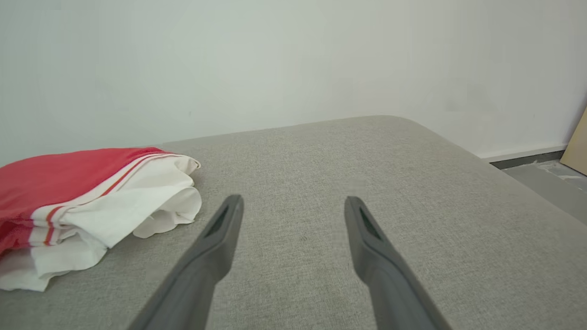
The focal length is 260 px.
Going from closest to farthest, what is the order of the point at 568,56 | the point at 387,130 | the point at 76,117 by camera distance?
the point at 387,130 < the point at 76,117 < the point at 568,56

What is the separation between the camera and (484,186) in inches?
11.22

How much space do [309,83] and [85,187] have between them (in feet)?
1.692

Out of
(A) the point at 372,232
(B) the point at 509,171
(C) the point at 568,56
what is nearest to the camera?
(A) the point at 372,232

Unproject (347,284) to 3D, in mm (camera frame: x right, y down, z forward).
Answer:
(39, 89, 190)

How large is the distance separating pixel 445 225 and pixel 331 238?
106mm

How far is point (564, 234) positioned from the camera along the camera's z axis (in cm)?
22.5

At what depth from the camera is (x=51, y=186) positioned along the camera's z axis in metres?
0.219

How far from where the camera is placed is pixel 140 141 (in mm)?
627

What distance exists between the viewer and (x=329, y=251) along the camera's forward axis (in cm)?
21.3

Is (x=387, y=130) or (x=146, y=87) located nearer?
(x=387, y=130)

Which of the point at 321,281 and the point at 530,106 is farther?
the point at 530,106

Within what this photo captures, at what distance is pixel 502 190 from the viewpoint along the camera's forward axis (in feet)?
0.918

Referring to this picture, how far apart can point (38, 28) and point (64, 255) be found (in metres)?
0.544

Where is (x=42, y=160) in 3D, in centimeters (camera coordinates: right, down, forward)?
(-25.5, -0.4, 25.6)

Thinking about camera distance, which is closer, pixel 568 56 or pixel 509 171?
pixel 568 56

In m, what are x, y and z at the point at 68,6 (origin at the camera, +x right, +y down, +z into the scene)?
(-0.429, -0.303, 0.475)

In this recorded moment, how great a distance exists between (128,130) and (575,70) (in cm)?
130.6

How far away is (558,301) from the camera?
0.174 m

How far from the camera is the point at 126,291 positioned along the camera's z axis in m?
0.186

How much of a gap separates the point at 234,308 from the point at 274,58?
53.6cm

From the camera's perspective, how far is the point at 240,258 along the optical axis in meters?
0.208

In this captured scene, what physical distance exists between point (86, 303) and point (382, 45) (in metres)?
0.691
